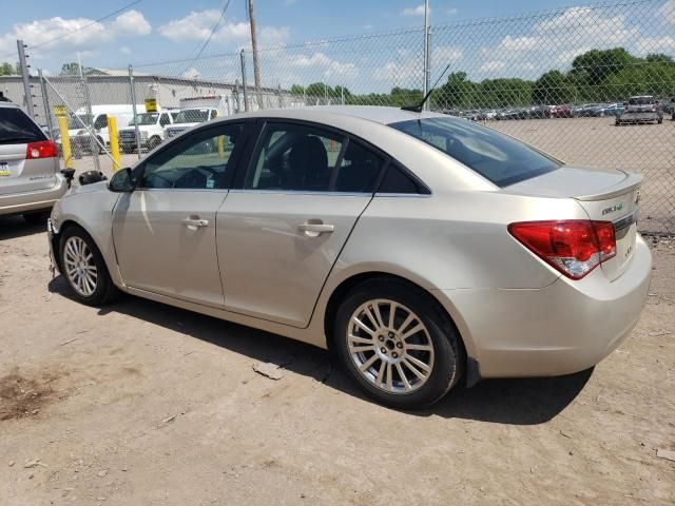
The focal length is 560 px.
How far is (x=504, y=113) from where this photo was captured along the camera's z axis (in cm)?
789

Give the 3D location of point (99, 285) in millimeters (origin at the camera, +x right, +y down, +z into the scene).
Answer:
(-1957, 265, 4637)

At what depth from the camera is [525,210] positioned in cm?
257

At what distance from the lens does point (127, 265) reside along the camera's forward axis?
14.1 ft

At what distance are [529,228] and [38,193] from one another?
702cm

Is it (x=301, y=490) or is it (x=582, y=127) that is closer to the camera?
(x=301, y=490)

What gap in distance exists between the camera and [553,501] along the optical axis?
2.37 meters

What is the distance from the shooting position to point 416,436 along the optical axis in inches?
112

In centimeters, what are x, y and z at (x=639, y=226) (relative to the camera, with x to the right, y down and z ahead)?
(356, -32, 664)

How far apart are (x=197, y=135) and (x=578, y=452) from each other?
302 cm

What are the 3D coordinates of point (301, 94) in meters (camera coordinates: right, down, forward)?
(-0.70, -3.04, 10.80)

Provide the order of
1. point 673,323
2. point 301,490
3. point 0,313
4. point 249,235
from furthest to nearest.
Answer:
1. point 0,313
2. point 673,323
3. point 249,235
4. point 301,490

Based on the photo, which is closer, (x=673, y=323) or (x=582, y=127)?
(x=673, y=323)

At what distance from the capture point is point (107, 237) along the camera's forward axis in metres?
4.38

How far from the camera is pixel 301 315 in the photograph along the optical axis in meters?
3.35

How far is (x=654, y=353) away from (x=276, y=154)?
274 cm

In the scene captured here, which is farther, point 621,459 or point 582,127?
point 582,127

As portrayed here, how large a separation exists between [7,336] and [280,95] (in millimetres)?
8127

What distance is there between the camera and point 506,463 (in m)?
2.62

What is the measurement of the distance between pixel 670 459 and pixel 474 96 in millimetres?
6007

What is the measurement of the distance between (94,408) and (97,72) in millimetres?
43958

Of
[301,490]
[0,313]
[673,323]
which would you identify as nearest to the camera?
[301,490]

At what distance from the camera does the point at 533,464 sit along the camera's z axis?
2.61m
